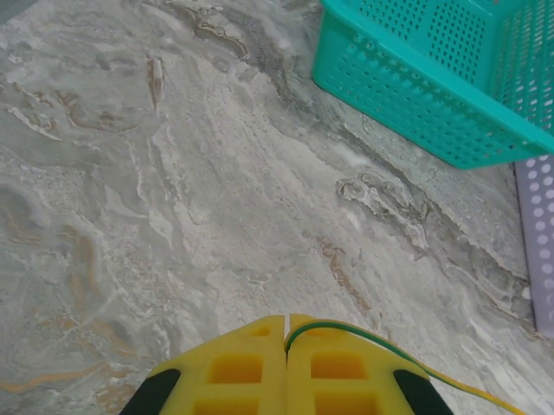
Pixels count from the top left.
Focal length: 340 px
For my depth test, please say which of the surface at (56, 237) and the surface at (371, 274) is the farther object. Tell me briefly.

The surface at (371, 274), I'd say.

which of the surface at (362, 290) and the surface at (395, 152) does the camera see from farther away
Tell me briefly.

Probably the surface at (395, 152).

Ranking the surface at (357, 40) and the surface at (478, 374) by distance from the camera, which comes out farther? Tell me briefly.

The surface at (478, 374) is the more distant one.

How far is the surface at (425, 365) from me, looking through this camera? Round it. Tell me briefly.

Somewhere near 27 centimetres.

